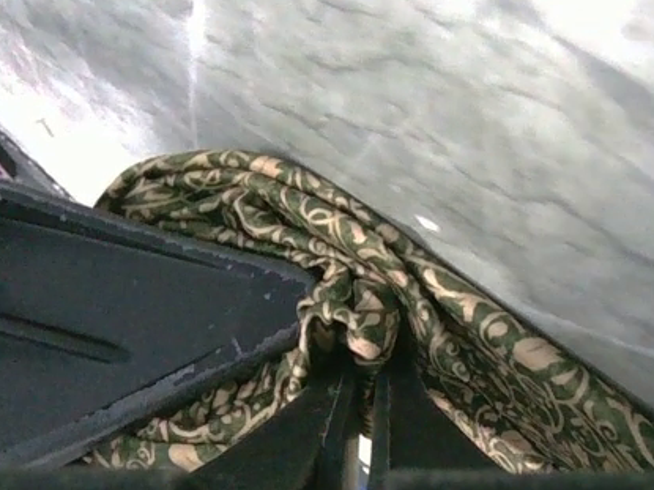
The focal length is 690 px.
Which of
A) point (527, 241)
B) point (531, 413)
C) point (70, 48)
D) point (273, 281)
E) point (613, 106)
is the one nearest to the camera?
point (613, 106)

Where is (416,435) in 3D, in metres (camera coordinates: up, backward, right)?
(-0.025, -0.088, 0.012)

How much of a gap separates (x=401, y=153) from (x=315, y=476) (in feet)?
0.145

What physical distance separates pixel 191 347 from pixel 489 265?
0.061 meters

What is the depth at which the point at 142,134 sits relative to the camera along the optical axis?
0.194 meters

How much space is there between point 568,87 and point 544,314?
4.2 centimetres

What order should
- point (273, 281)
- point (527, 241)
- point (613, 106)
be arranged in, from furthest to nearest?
1. point (273, 281)
2. point (527, 241)
3. point (613, 106)

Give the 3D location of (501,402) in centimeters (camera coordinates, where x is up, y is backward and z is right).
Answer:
(-2.6, -11.0, 2.9)

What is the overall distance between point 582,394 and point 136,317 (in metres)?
0.083

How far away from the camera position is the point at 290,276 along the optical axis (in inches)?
5.11

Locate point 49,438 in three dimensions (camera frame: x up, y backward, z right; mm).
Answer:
(-35, -128, -50)

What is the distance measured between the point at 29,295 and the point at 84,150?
153 millimetres

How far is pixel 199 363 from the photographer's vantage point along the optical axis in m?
0.129

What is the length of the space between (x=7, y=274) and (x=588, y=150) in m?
0.116

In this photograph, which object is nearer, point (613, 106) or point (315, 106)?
point (613, 106)

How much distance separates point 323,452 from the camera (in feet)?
0.272

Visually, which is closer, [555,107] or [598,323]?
[555,107]

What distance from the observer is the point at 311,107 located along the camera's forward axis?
10.5 cm

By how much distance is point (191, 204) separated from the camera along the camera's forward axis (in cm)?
14.9

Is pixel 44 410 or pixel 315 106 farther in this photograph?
pixel 44 410

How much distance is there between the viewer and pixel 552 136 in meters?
0.068

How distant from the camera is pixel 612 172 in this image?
0.212ft

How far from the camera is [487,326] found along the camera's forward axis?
0.334 feet
